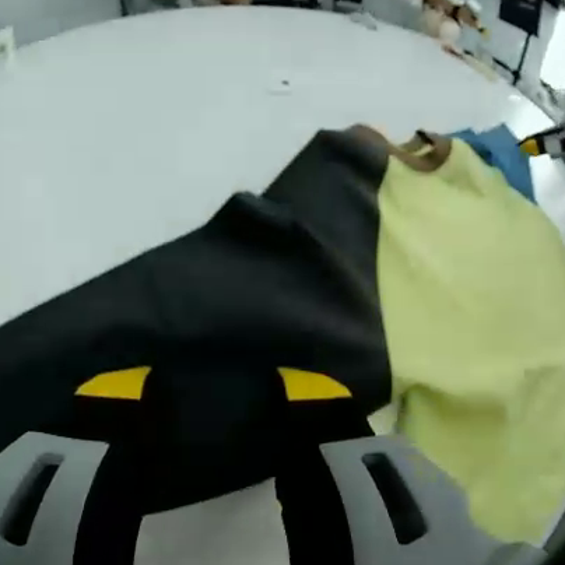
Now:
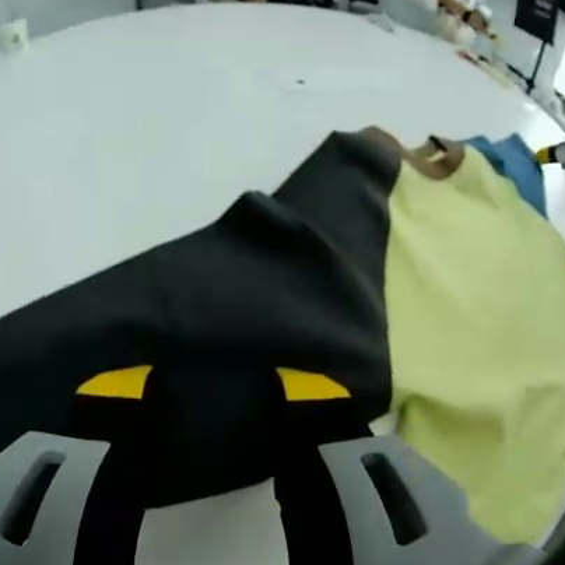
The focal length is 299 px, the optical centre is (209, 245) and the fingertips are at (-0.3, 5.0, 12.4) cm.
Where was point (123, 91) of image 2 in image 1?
[109, 98]
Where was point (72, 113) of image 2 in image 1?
[58, 120]
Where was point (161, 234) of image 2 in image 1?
[151, 238]
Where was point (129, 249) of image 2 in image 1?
[121, 254]
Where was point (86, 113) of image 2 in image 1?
[71, 120]
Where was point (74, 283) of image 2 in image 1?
[70, 289]
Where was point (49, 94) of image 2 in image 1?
[36, 100]
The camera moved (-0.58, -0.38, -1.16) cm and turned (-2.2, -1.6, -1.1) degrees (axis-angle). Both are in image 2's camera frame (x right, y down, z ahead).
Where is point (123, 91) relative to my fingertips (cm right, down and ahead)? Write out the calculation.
In image 1: (109, 98)
Lens distortion: too large to triangulate
Depth ≈ 23.7 cm
Right of the camera ≈ -7.7 cm
Down from the camera ≈ -13.9 cm
Offset = (right, down, depth) − fingertips = (-7.7, -13.9, 23.7) − (-0.3, 5.0, 12.4) = (-7.4, -18.9, 11.3) cm
Would the fingertips close on that exact spot? no
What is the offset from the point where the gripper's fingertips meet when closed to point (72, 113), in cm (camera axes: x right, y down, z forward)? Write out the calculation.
In image 1: (58, 120)
Lens distortion: too large to triangulate
Depth ≈ 20.4 cm
Right of the camera ≈ -10.9 cm
Down from the camera ≈ -10.5 cm
Offset = (right, down, depth) − fingertips = (-10.9, -10.5, 20.4) − (-0.3, 5.0, 12.4) = (-10.6, -15.5, 8.0) cm
Would the fingertips close on that exact spot? no
